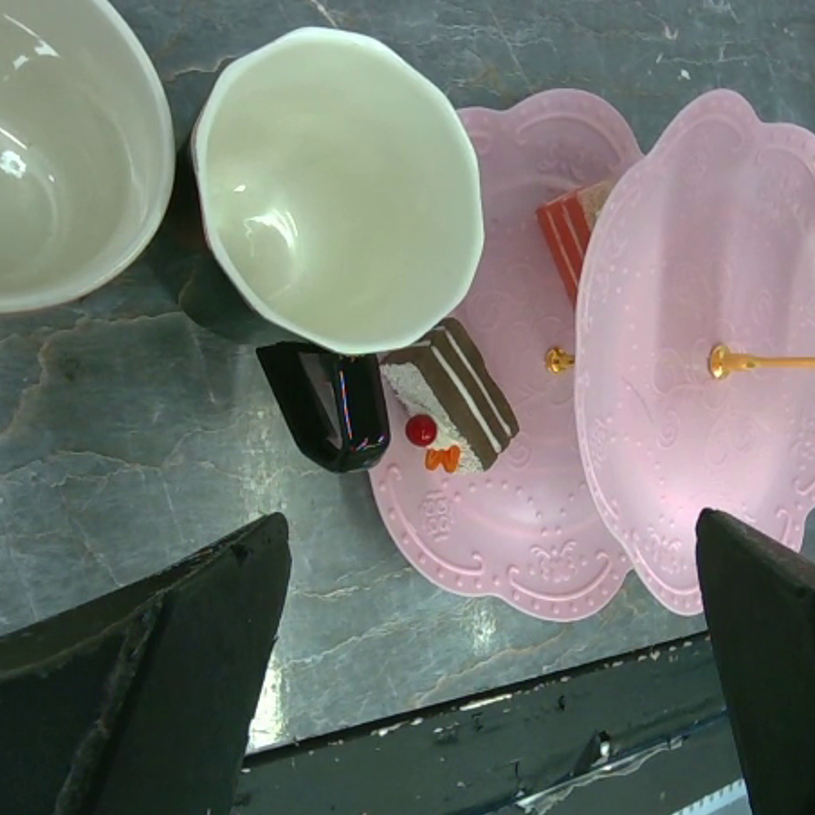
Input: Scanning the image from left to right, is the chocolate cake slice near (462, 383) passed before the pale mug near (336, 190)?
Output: no
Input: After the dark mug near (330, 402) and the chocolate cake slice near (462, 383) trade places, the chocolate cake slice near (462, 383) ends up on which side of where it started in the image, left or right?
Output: left
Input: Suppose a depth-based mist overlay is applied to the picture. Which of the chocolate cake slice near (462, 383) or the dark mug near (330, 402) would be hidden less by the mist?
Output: the dark mug
